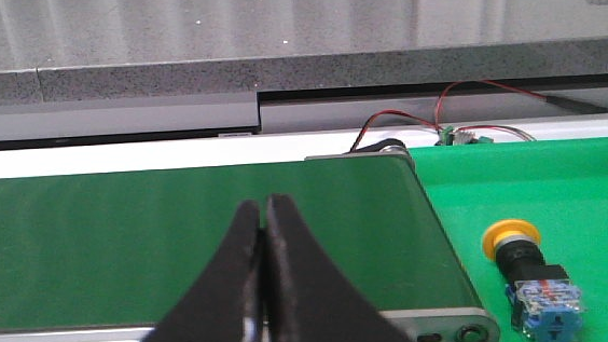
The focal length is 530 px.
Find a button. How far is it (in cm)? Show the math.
Location: (529, 281)
Edges: (506, 294), (566, 272)
Size in the image = √((566 - 506)² + (294 - 272)²) = 64 px
Physical size ≈ 3.8 cm
Distance from the camera = focal length × physical size / size in the image = 530 × 3.8 / 64 = 31.5 cm
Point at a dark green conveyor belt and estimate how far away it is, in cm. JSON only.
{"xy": [135, 248], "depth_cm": 32.0}
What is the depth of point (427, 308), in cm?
26.0
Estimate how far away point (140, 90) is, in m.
0.56
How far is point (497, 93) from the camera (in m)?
0.58
